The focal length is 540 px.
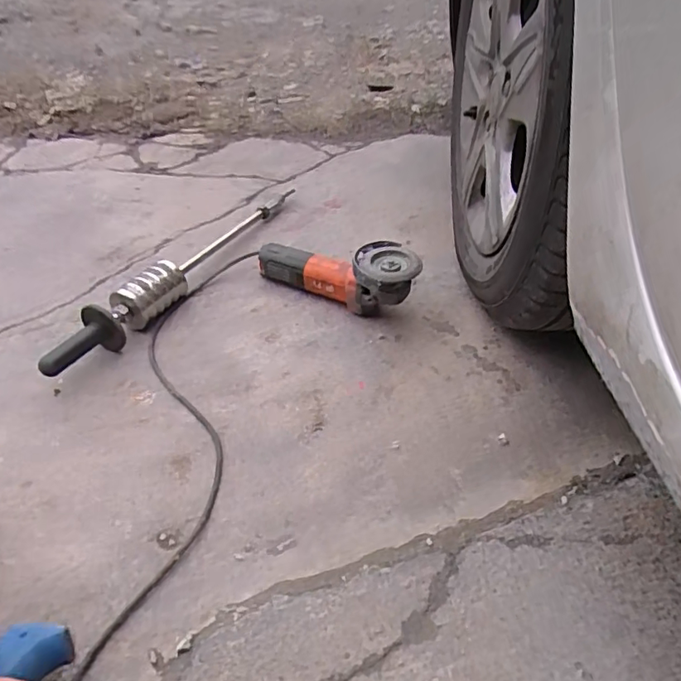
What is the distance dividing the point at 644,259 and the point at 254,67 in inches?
65.37

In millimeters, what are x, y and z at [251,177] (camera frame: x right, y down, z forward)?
(-194, -354, 1178)

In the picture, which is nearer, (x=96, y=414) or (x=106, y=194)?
(x=96, y=414)

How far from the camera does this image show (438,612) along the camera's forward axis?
0.496 m

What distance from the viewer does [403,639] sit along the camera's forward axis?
1.579ft

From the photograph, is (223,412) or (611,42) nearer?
(611,42)

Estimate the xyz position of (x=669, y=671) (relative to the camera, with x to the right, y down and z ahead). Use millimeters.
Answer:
(277, 279, 456)

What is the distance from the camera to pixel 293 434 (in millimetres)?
677

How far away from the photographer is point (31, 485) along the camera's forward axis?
0.627 metres

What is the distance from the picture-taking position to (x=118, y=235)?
1.044 metres

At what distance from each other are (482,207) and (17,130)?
1.362 meters

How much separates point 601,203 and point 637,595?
1.219 feet

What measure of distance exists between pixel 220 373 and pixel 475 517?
0.386 m

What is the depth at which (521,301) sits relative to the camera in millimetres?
622

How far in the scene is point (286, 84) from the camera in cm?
149.7

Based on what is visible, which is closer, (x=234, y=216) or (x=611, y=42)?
(x=611, y=42)

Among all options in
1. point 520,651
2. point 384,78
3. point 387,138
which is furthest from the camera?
point 384,78

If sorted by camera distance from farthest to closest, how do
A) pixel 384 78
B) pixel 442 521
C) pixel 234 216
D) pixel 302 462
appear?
pixel 384 78 → pixel 234 216 → pixel 302 462 → pixel 442 521

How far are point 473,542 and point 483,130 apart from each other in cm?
55.5

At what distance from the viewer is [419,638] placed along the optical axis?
481mm

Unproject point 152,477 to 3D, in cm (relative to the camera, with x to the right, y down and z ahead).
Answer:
(-22.0, 16.1, 63.6)

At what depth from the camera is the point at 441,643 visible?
18.77 inches

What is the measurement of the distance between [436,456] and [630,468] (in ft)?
0.722
